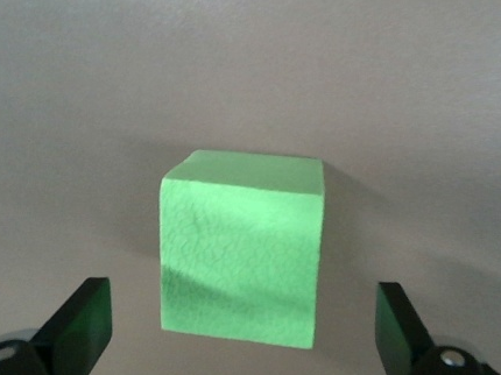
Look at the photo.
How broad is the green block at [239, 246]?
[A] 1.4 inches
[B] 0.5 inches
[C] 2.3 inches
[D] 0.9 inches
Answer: C
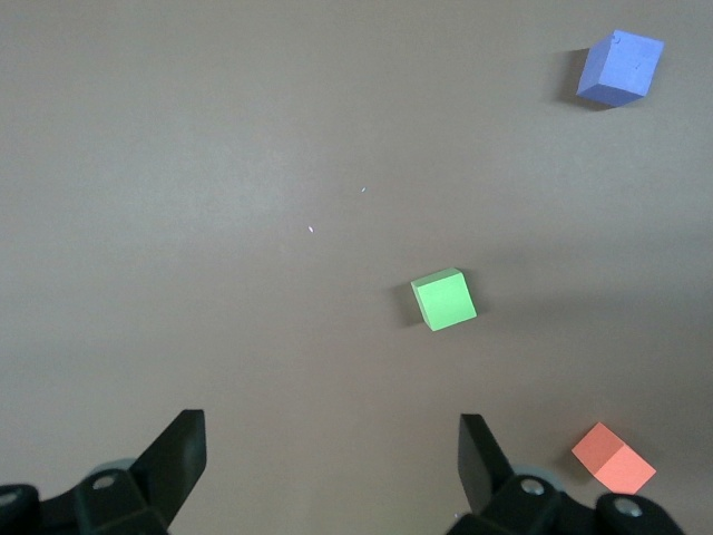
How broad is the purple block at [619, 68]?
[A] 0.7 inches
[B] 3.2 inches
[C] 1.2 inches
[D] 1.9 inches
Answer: B
